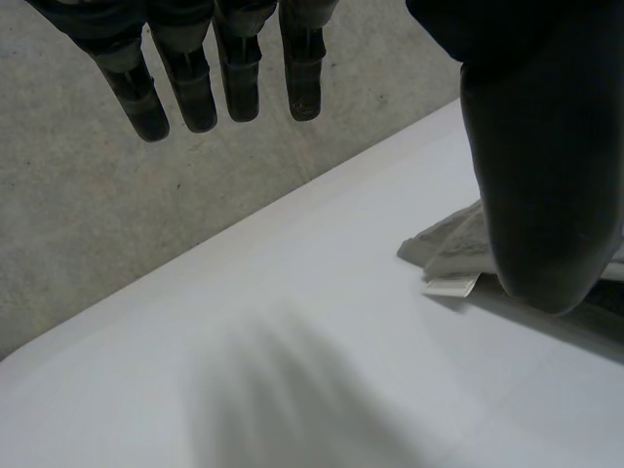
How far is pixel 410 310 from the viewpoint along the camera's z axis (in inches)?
13.95

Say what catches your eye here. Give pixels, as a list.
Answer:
- small white label (450, 285)

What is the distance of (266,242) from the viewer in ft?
1.81

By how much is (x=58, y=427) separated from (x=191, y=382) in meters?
0.13

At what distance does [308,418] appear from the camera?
28.8cm

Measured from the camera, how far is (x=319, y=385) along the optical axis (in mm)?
311

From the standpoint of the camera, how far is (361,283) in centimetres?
41.0

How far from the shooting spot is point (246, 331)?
39.2 cm

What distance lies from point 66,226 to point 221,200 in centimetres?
23.1

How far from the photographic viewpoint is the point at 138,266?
61.0cm

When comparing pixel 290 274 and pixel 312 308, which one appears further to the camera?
pixel 290 274

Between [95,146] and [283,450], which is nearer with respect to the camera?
[283,450]

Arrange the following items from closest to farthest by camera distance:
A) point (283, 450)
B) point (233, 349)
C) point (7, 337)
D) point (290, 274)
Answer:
point (283, 450), point (233, 349), point (290, 274), point (7, 337)

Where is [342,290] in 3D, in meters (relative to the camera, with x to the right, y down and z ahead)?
(0.032, 0.056, 0.408)

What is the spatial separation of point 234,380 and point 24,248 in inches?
16.17

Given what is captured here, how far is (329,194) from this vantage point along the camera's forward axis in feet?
2.04

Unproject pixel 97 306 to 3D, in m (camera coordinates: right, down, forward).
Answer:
(-0.321, 0.103, 0.565)

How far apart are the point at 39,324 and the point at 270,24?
59.2cm
